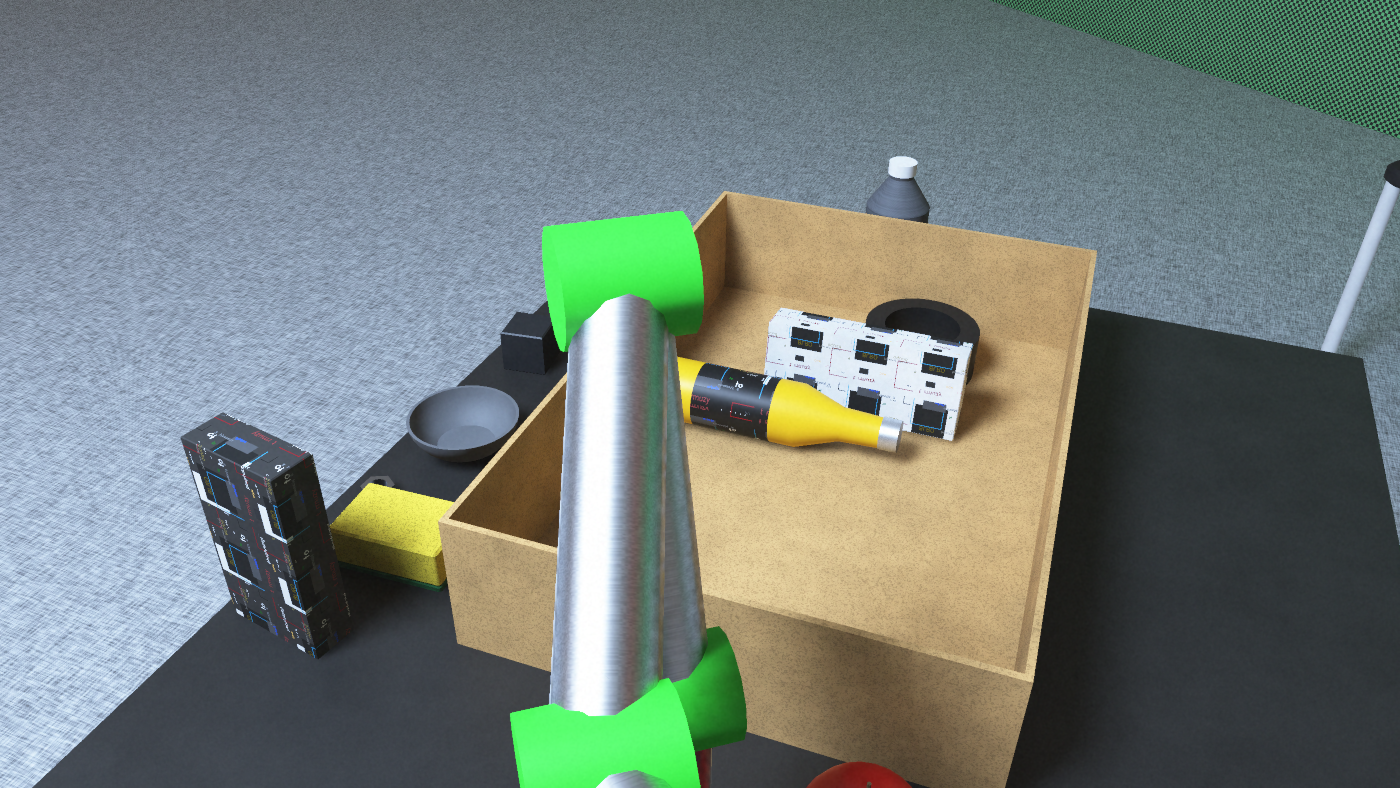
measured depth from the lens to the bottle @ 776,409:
38.9 in.
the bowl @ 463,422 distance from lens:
41.1 in.
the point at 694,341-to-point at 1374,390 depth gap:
41.1 in.
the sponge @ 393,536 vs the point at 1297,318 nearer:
The sponge @ 393,536.
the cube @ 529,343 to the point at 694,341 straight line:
7.1 in.
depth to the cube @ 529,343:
43.5 in.
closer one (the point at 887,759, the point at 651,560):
The point at 651,560.
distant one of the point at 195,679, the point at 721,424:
The point at 721,424.
